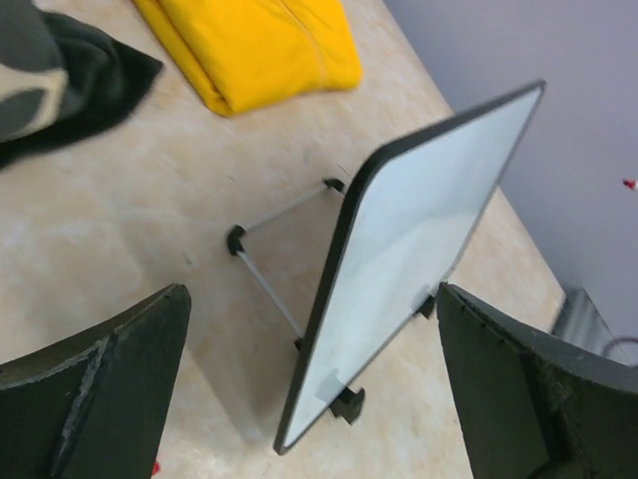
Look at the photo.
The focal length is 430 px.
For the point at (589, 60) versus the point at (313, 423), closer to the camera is the point at (313, 423).
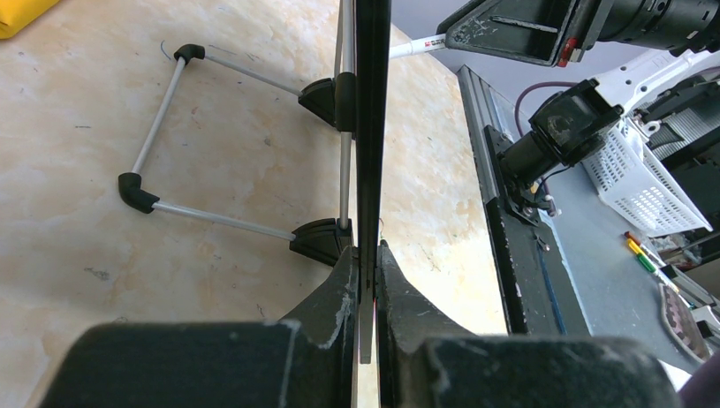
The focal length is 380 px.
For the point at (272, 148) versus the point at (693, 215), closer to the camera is the point at (272, 148).
